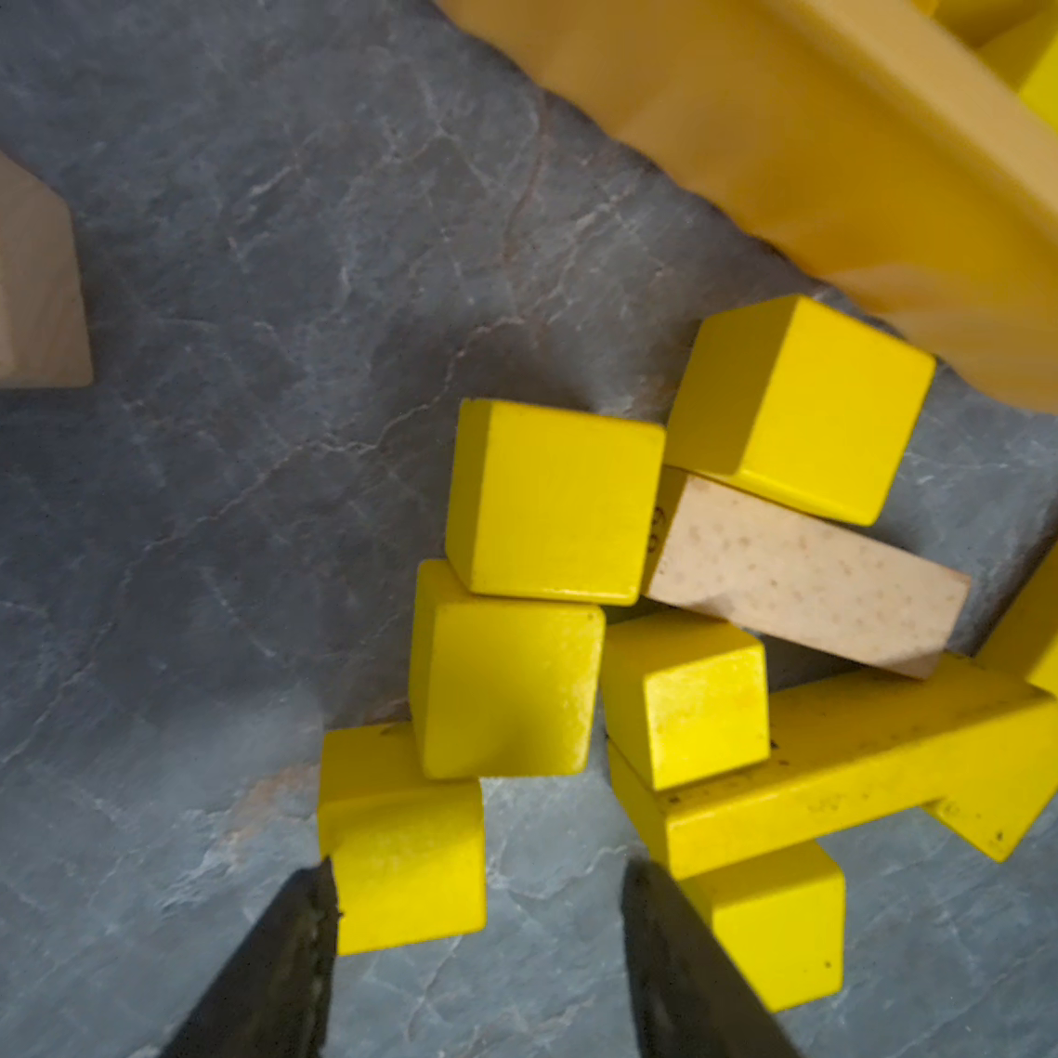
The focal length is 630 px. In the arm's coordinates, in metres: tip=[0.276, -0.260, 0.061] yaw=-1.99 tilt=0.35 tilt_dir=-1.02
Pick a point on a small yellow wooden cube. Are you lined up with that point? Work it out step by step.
Small yellow wooden cube: pixel (403, 848)
Spot straight below the gripper: (445, 831)
Error right in the picture ≈ -0.008 m
Error up in the picture ≈ -0.002 m
Picture right, in the arm's axes = (cos(yaw), sin(yaw)) = (cos(-1.99), sin(-1.99)) = (-0.407, -0.913)
Picture up, in the arm's axes = (-sin(yaw), cos(yaw)) = (0.913, -0.407)
Move = error right × picture right + error up × picture up = -0.008 × (-0.407, -0.913) + (-0.002) × (0.913, -0.407) = (0.001, 0.008) m
Goal = tip + move = (0.276, -0.260) + (0.001, 0.008) = (0.277, -0.252) m
Distance to move = √(0.001² + 0.008²) = 0.008 m
Lined up (within 0.02 m)? 0.008 < 0.02, so yes
